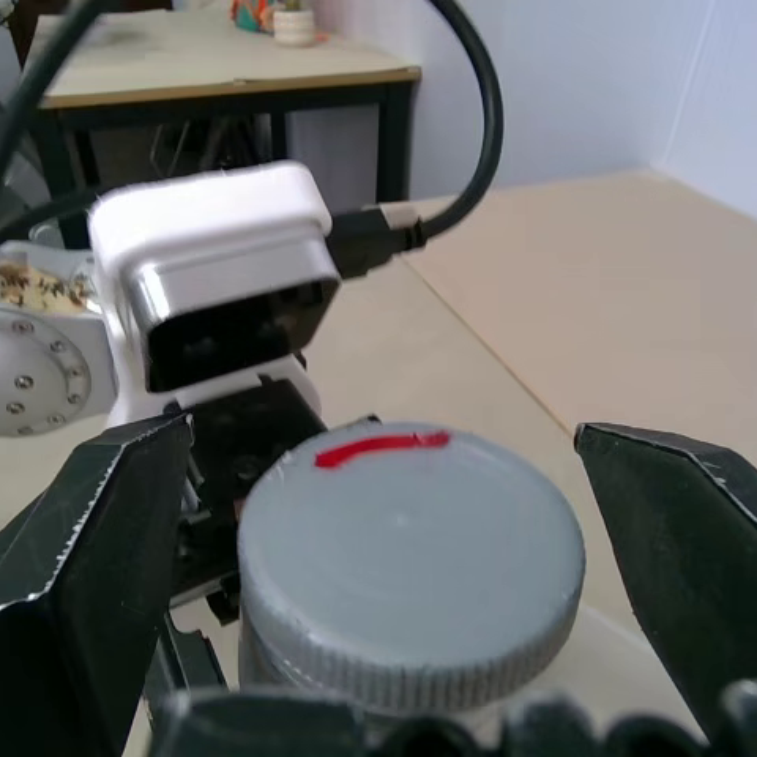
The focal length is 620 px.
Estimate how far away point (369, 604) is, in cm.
7.5
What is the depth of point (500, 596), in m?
0.08
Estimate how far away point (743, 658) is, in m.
0.07
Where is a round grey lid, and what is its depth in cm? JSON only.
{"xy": [412, 559], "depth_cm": 8.1}
